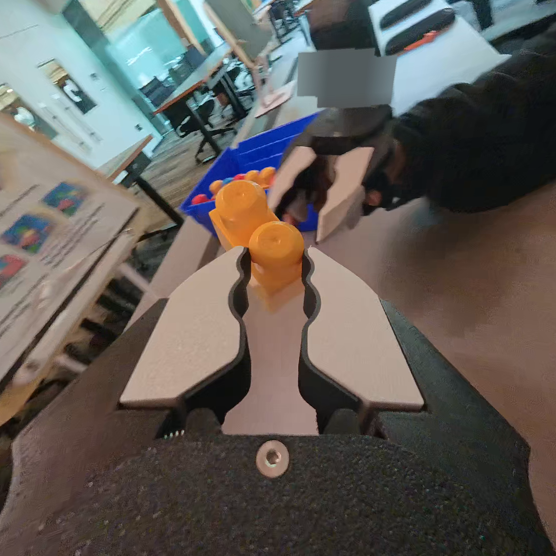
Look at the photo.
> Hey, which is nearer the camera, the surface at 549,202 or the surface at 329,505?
The surface at 329,505.
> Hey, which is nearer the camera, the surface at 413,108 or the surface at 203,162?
The surface at 413,108.
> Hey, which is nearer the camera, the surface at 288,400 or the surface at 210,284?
The surface at 210,284.
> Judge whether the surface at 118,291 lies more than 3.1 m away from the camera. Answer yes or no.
No.
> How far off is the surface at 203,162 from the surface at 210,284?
Around 3.882 m.
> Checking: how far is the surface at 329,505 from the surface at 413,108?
Around 0.351 m.
